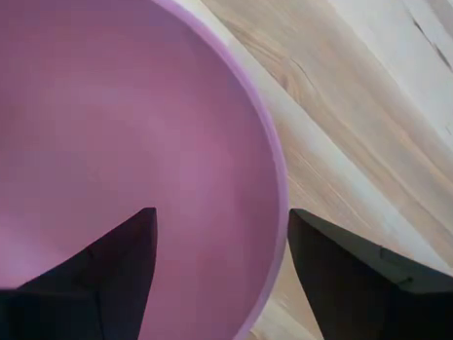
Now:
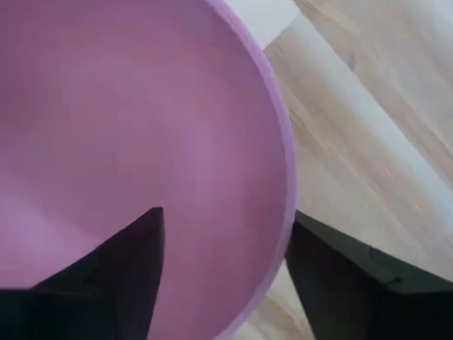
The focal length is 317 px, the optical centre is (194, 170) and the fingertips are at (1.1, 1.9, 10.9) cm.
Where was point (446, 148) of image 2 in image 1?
[375, 156]
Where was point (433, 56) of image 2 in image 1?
[354, 74]
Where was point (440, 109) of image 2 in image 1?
[366, 121]
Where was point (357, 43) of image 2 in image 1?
[287, 64]
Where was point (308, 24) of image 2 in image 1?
[243, 50]
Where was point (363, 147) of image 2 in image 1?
[301, 160]
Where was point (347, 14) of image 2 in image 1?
[277, 39]
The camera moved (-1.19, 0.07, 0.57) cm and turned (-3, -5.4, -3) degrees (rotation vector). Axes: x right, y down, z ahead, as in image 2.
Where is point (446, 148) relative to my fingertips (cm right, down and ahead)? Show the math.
Same point in image 1: (375, 156)
Lens distortion: small, but there's too little parallax to triangulate reliably
Depth ≈ 17.1 cm
Right of the camera ≈ 13.8 cm
Down from the camera ≈ -1.2 cm
Offset = (right, down, depth) - fingertips = (13.8, -1.2, 17.1) - (1.1, 1.9, 10.9) = (12.7, -3.1, 6.2) cm
Between the fingers? no
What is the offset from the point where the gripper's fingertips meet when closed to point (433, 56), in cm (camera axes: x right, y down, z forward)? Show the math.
Same point in image 1: (354, 74)
Lens distortion: small
With the camera's turn undone = (354, 74) rotated by (3, 5.4, 3) degrees = (403, 60)
Parallax in x = 403 - 433 = -30 px
Pixels from centre = 403 - 194 = 209 px
Depth = (focal length × move right - pixels from centre × move ahead) / parallax = (317 × (-1.19) - 209 × 0.57) / (-30) = (-377.23 - 119.13) / (-30) = -496.36 / (-30) = 16.5 cm
Right of the camera ≈ 12.6 cm
Down from the camera ≈ -6.0 cm
Offset = (right, down, depth) - fingertips = (12.6, -6.0, 16.5) - (1.1, 1.9, 10.9) = (11.5, -7.9, 5.6) cm
Between the fingers? no
